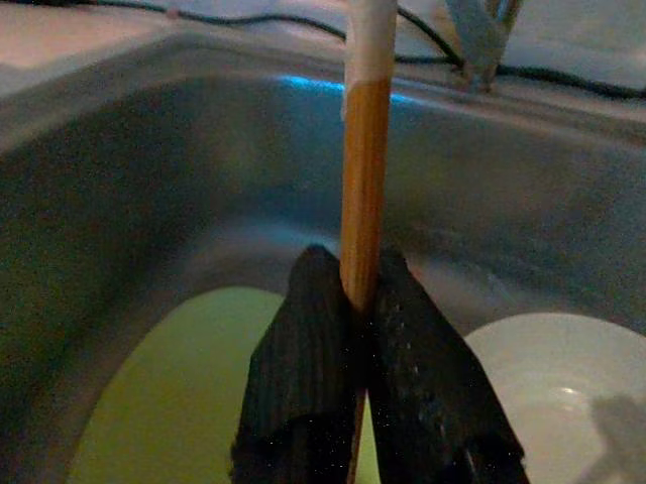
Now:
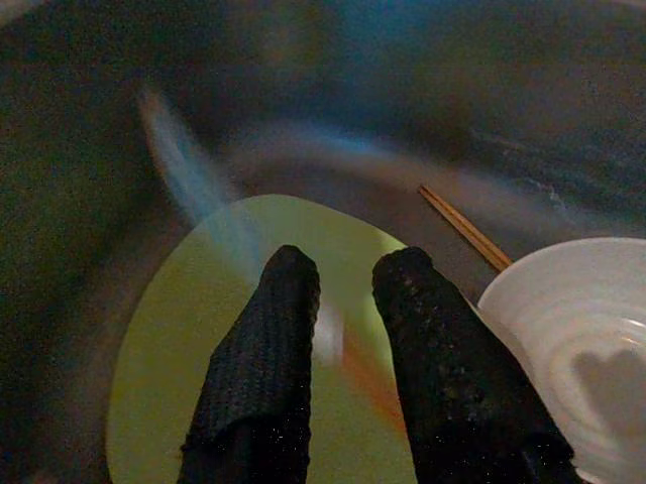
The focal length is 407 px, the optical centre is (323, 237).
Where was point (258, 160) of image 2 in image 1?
[224, 255]
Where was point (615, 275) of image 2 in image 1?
[549, 348]
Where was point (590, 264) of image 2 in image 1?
[527, 339]
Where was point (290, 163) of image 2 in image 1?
[253, 256]
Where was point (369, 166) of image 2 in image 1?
hidden
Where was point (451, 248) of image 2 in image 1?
hidden
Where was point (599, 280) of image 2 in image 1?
[536, 353]
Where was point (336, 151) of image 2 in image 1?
[296, 244]
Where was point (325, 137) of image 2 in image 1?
[285, 232]
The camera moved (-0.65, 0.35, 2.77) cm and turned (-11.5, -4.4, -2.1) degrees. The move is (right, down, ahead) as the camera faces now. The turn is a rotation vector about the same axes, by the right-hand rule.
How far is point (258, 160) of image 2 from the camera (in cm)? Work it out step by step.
Match in image 1: (224, 255)
Lens distortion: small
Without the rotation = (224, 255) rotated by (11.5, 4.4, 2.1) degrees = (257, 170)
Parallax in y = 170 - 160 = 10 px
Pixels from centre = 170 - 237 = -67 px
Depth = (focal length * move down - pixels from centre * move ahead) / parallax = (407 * 0.35 - (-67) * 2.77) / 10 = (142.45 - (-185.59)) / 10 = 328.04 / 10 = 32.8 cm
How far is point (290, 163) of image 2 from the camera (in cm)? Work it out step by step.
Match in image 1: (253, 256)
Lens distortion: small
Without the rotation = (253, 256) rotated by (11.5, 4.4, 2.1) degrees = (285, 172)
Parallax in y = 172 - 163 = 9 px, too small to triangulate
Estimated depth ≈ 34.3 cm
